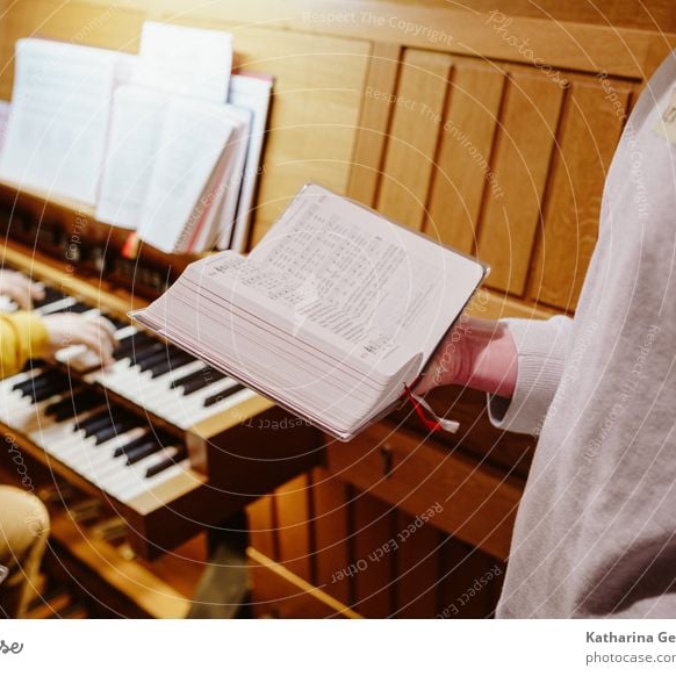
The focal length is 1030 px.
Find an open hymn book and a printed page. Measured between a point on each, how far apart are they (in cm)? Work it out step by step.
Open hymn book: at (323, 309), depth ≈ 63.1 cm
Printed page: at (365, 274), depth ≈ 64.7 cm
Offset across the image ≈ 3.5 cm
Depth offset = 64.7 − 63.1 = 1.6 cm
Straight-line distance = √(offset across the image² + depth offset²) = √(3.5² + 1.6²) = 3.8 cm
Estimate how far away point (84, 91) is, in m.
0.864
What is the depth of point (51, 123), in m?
0.894
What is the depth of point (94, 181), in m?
0.879
